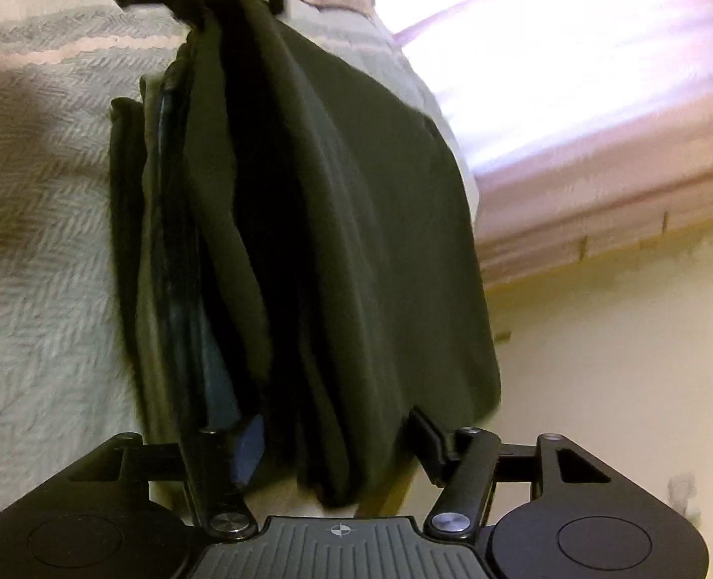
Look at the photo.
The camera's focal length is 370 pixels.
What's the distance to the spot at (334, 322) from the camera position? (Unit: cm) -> Its depth is about 10.8 cm.
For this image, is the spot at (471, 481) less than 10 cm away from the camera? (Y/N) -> Y.
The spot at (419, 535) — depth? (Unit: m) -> 0.050 m, roughly.
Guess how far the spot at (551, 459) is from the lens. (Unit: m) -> The camera is 0.070 m from the spot at (551, 459).
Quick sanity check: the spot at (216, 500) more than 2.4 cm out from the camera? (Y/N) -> Y.
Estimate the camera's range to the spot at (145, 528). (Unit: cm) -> Depth: 4.4 cm.
